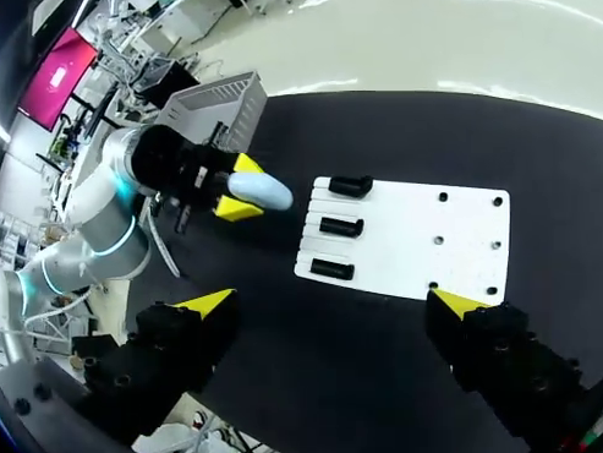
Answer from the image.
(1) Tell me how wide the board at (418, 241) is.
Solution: Approximately 15.9 cm
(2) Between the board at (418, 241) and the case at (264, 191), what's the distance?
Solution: Approximately 21.7 cm
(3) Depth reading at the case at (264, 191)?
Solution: Approximately 20.1 cm
